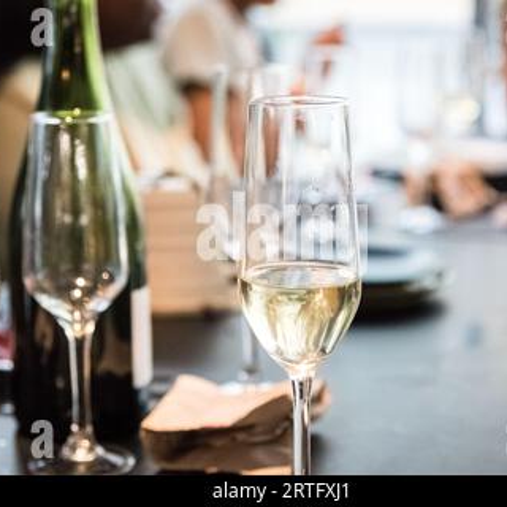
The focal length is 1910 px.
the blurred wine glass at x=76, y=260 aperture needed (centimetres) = 6
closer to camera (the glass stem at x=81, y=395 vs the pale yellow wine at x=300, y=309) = pale yellow wine
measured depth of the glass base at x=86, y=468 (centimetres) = 113
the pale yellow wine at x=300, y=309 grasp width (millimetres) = 58
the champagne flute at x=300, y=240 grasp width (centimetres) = 6
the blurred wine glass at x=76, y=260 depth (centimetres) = 113
